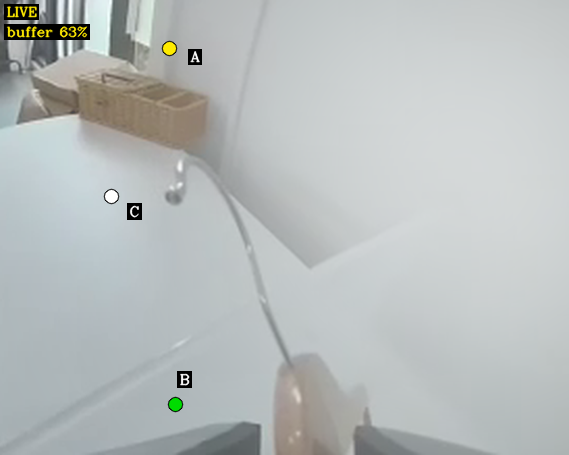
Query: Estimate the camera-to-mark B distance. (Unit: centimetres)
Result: approx. 29.5 centimeters
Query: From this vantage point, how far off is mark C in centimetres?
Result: approx. 52.4 centimeters
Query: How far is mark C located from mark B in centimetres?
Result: approx. 38.4 centimeters
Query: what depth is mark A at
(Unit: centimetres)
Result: approx. 75.7 centimeters
